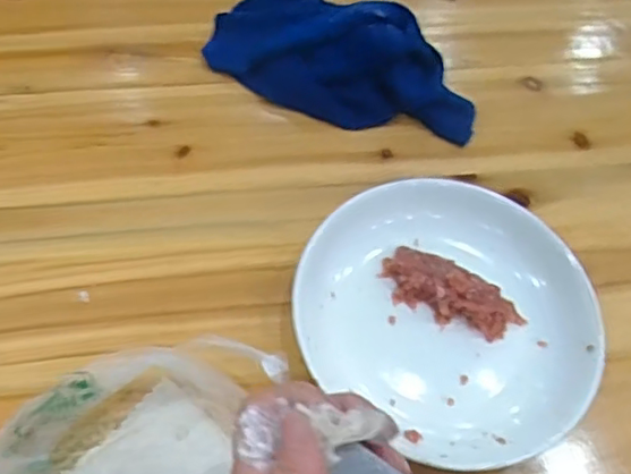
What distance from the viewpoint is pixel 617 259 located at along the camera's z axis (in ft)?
1.579

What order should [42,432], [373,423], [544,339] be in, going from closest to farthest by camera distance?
1. [373,423]
2. [42,432]
3. [544,339]

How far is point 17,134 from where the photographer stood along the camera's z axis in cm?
47.7

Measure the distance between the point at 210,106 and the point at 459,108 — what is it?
181mm

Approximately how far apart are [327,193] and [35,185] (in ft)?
0.651

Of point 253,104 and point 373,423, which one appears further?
point 253,104

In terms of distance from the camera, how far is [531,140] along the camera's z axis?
20.55 inches

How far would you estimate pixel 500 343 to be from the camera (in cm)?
42.9

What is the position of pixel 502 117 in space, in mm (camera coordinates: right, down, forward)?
(140, -90, 534)

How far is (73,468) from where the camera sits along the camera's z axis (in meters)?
0.370

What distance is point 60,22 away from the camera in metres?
0.532

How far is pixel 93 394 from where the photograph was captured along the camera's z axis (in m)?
0.359

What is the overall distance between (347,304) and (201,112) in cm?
18.1

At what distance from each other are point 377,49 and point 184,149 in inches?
6.11

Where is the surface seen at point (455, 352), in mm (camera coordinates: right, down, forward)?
(84, 69, 425)

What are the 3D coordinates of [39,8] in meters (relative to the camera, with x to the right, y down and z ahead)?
(-0.218, -0.180, 0.539)

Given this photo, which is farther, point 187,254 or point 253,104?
point 253,104

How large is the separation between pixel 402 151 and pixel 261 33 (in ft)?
0.454

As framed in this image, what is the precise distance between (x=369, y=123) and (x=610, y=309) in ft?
0.671

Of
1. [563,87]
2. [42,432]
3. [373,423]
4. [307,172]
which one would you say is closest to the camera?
[373,423]

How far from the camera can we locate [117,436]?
0.382 meters

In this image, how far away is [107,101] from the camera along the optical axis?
0.499m
